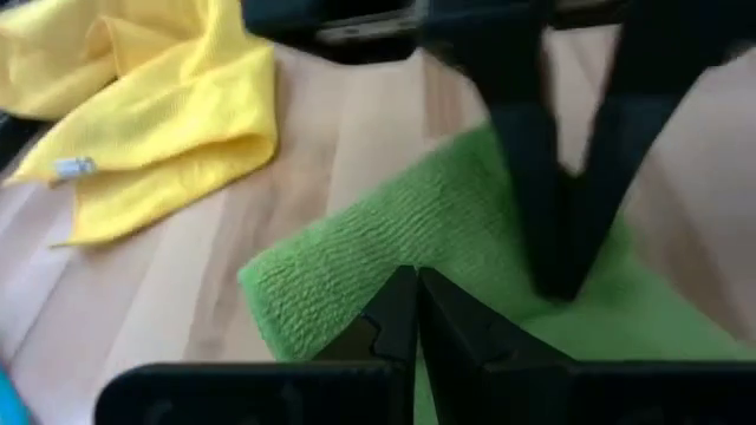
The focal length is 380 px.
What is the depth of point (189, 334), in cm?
15.0
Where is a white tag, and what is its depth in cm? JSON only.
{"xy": [75, 167], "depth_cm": 21.2}
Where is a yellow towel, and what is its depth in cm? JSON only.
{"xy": [163, 133], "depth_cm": 21.6}
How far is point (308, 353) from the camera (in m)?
0.098
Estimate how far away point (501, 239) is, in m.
0.108
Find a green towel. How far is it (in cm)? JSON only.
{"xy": [434, 220], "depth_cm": 10.8}
